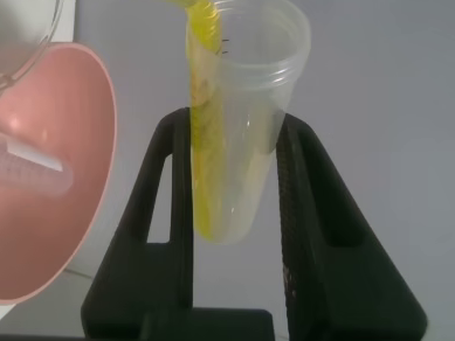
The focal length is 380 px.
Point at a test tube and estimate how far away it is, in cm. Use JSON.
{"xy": [9, 162], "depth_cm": 22.0}
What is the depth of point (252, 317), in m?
0.07
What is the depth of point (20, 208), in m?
0.27
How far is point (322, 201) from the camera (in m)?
0.09
